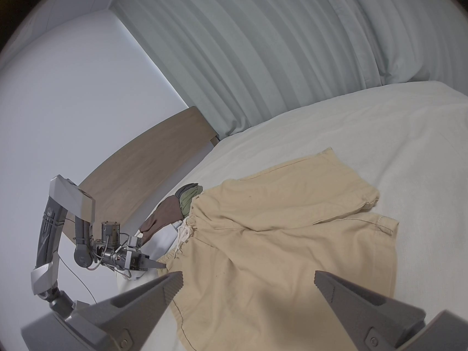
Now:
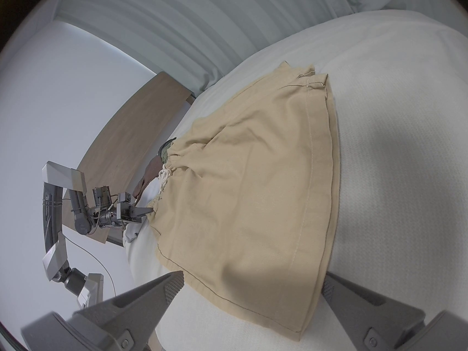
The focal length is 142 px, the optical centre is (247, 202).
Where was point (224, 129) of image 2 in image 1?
[277, 232]
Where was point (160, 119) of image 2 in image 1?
[182, 153]
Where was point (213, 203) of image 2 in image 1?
[257, 310]
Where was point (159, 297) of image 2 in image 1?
on the gripper
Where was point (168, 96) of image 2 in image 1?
[195, 132]
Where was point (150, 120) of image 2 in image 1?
[173, 151]
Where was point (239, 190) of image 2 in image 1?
[290, 309]
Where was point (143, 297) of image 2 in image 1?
on the gripper
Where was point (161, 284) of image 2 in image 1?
on the gripper
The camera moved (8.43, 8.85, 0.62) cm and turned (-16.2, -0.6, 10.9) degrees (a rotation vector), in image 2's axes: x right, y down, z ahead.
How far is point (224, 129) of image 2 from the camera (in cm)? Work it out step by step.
In image 1: (277, 232)
Lens distortion: too large to triangulate
Estimated depth ≈ 20.4 cm
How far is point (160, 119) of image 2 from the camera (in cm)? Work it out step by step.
In image 1: (182, 153)
Lens distortion: too large to triangulate
Estimated depth ≈ 96.0 cm
